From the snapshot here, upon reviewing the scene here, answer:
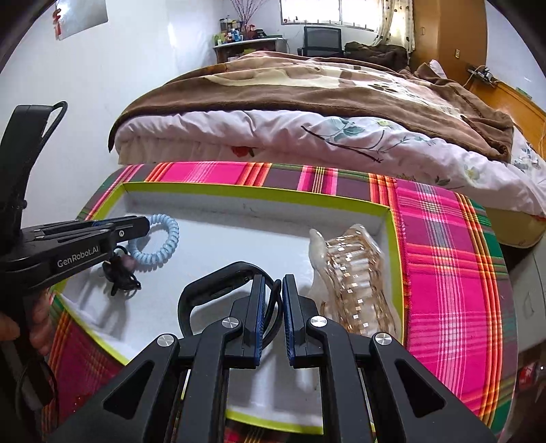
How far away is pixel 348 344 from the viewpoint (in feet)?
0.209

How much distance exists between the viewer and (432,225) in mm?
167

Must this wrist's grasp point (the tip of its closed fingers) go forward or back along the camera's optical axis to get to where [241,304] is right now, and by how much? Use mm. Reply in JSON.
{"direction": "back", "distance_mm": 36}

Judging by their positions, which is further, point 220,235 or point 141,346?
point 220,235

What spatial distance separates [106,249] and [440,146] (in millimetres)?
613

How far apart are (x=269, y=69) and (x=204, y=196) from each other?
2.661ft

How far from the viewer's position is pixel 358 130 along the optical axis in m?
0.405

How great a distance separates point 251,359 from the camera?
0.065 meters

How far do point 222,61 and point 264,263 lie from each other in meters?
2.607

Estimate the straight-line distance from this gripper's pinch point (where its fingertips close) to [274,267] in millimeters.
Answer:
27

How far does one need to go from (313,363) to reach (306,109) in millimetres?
540

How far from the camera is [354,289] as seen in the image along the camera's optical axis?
92 millimetres

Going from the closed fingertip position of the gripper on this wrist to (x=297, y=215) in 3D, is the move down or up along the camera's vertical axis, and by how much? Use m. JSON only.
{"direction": "up", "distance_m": 0.047}

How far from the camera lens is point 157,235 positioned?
7.22 inches

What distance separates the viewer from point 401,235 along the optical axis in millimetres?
164

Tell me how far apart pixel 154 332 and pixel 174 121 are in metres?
0.562

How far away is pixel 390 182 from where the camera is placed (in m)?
0.207

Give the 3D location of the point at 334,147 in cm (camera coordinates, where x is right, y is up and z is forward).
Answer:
(13.7, 17.8, 42.0)

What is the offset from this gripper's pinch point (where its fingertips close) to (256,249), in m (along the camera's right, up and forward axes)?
(-0.013, 0.020, 0.037)

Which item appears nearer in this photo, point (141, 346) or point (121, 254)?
point (141, 346)

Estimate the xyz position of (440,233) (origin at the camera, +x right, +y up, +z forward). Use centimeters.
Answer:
(16.9, -0.5, 16.0)

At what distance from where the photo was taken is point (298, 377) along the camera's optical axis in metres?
0.105

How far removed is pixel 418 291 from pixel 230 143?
1.672 feet

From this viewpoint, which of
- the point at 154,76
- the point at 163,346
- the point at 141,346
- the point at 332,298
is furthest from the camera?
the point at 154,76

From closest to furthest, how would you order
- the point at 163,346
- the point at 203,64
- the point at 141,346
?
1. the point at 163,346
2. the point at 141,346
3. the point at 203,64

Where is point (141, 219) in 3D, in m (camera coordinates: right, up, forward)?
(-0.119, 0.008, 0.166)

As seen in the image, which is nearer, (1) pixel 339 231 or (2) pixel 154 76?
(1) pixel 339 231
